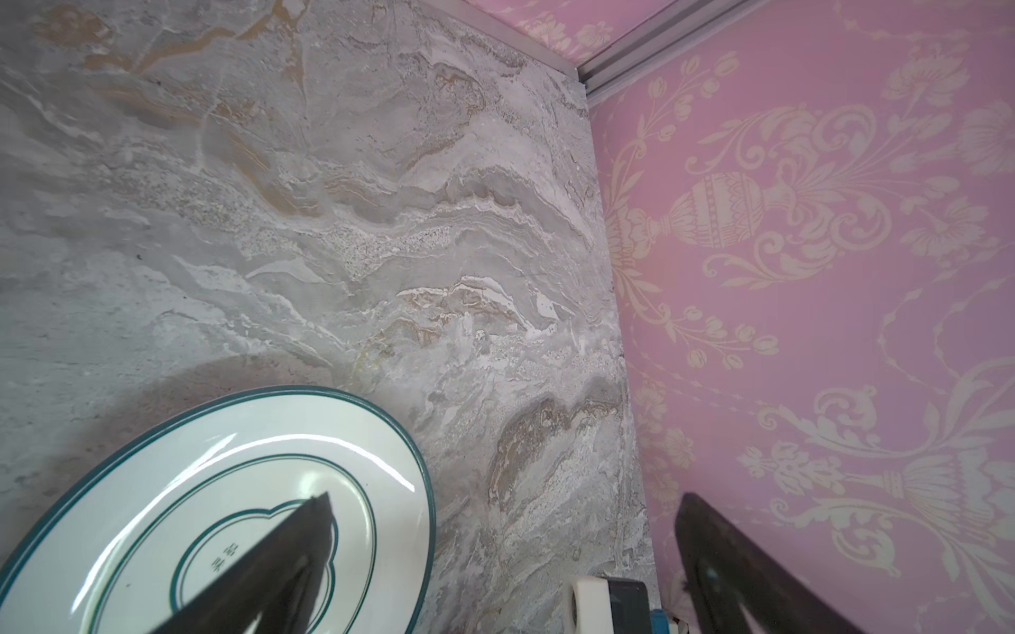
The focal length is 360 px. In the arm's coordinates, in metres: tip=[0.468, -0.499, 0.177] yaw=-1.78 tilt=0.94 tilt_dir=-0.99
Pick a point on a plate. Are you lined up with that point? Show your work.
Plate: pixel (171, 509)
Spot straight below the gripper: (316, 438)
Error right in the picture ~ -0.057 m
Error up in the picture ~ -0.021 m
Picture right, in the arm's axes = (cos(yaw), sin(yaw)) = (cos(-1.78), sin(-1.78)) = (-0.208, -0.978)
Picture up, in the arm's axes = (-sin(yaw), cos(yaw)) = (0.978, -0.208)
Move = error right * picture right + error up * picture up = -0.057 * (-0.208, -0.978) + (-0.021) * (0.978, -0.208) = (-0.009, 0.060) m
New position = tip + move = (0.468, -0.499) + (-0.009, 0.060) = (0.459, -0.439) m
Distance to move = sqrt((-0.009)**2 + 0.060**2) = 0.061 m
Lined up (within 0.02 m)? 0.061 >= 0.02, so no
